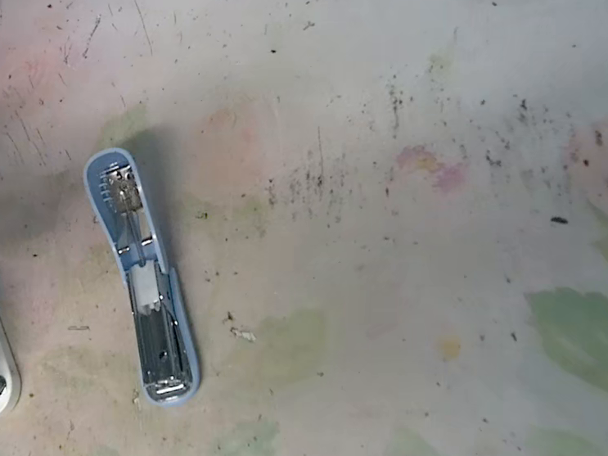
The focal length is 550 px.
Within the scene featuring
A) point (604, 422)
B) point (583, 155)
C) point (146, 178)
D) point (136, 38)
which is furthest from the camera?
point (136, 38)

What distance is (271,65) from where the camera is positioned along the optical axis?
28.5 centimetres

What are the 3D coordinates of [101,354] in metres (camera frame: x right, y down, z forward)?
(-0.100, 0.059, 0.260)

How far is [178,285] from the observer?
0.262 m

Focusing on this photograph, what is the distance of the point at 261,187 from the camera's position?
0.268m

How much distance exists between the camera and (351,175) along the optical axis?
0.862ft

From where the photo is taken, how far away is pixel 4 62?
0.323 metres

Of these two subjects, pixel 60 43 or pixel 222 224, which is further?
pixel 60 43

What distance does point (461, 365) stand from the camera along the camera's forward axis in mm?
237

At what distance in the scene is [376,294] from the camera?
24.8 centimetres

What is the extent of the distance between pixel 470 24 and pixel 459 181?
69mm

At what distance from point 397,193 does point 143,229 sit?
11.4cm

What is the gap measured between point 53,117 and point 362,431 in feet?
0.743

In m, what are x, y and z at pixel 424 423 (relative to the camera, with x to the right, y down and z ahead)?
(0.041, 0.069, 0.233)

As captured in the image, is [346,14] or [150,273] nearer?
[150,273]

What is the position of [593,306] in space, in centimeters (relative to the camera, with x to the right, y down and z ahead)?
(9.8, 2.5, 23.6)

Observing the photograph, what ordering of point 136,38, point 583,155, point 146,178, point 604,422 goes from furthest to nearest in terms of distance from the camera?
point 136,38
point 146,178
point 583,155
point 604,422

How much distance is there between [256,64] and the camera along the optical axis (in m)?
0.287

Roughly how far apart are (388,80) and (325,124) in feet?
0.108

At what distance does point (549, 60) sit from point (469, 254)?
0.083m

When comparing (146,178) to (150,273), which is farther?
(146,178)

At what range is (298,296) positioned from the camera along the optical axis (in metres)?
0.253

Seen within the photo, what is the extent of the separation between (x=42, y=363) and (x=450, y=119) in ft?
0.727
